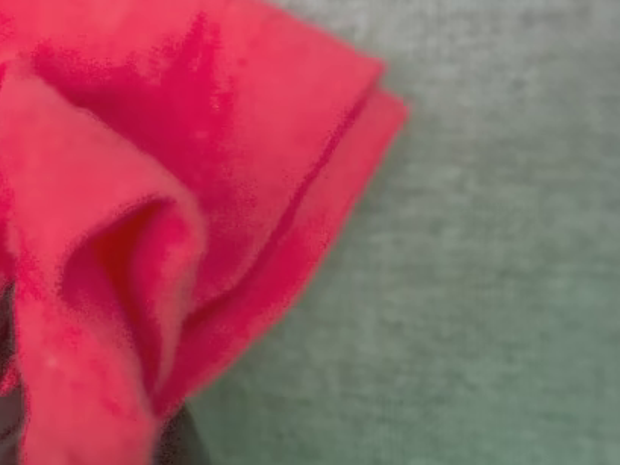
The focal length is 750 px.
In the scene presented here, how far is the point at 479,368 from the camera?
0.094 metres

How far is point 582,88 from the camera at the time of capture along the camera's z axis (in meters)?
0.091

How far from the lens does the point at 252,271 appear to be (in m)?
0.092

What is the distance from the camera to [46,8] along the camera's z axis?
0.088 meters

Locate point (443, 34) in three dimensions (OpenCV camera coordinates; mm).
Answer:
(14, -22, 91)

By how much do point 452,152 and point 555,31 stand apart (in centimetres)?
1.6

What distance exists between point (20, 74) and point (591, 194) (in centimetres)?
6.5

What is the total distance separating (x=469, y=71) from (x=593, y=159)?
0.016m

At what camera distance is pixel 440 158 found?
0.301 ft

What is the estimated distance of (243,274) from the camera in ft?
0.300

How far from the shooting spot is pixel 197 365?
8.9cm

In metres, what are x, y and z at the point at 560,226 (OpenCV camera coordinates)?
(0.026, -0.001, 0.092)

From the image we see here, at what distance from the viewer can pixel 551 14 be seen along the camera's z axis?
3.57 inches

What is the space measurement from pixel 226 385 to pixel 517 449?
0.108 feet

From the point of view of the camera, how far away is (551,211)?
0.092 meters

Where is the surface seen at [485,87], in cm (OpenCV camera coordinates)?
(1.8, -1.6, 9.1)
